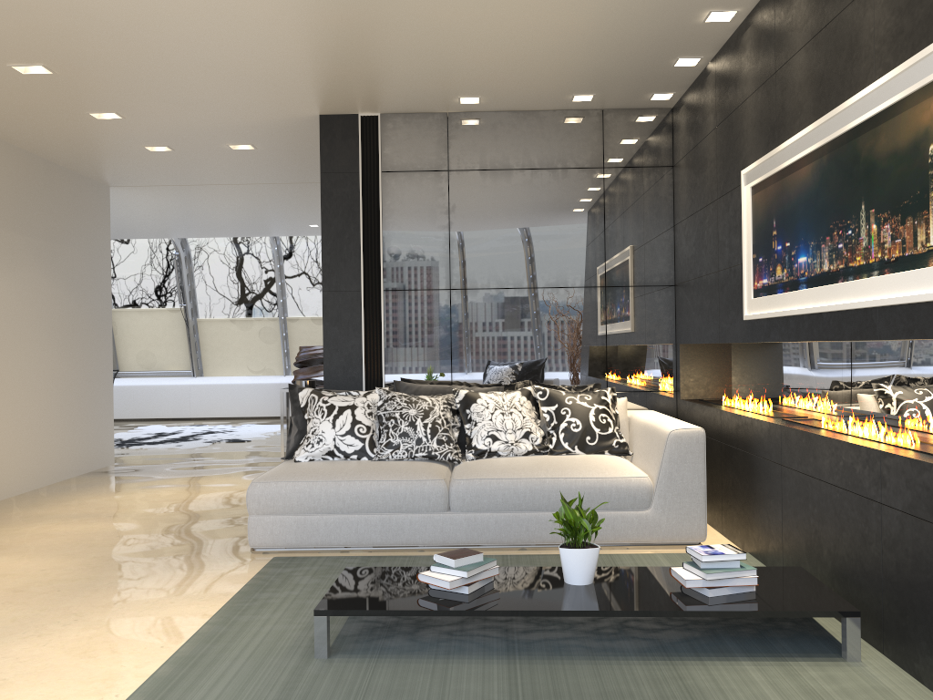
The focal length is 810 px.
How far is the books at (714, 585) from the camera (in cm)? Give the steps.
Opposite edges: (671, 575), (757, 578)
True size ≈ 34.1 cm
Size in pixels = √((757 - 671)² + (578 - 575)²) = 86 px
Distance from the camera = focal length × true size / size in pixels = 810 × 34.1 / 86 = 321.2 cm
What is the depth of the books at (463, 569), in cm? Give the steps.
Opposite edges: (418, 578), (497, 564)
True size ≈ 32.8 cm
Size in pixels = √((497 - 418)² + (578 - 564)²) = 80 px
Distance from the camera = focal length × true size / size in pixels = 810 × 32.8 / 80 = 332.1 cm
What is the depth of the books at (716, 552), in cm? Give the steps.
Opposite edges: (688, 553), (745, 552)
True size ≈ 22.2 cm
Size in pixels = √((745 - 688)² + (553 - 552)²) = 57 px
Distance from the camera = focal length × true size / size in pixels = 810 × 22.2 / 57 = 315.5 cm
